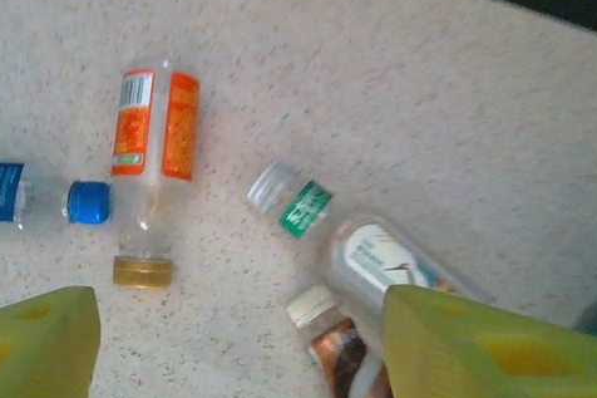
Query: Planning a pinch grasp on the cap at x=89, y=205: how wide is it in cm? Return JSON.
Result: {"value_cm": 2.7}
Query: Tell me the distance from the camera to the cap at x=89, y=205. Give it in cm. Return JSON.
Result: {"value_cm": 33.9}
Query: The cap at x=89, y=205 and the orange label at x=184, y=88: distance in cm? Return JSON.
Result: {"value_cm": 10.5}
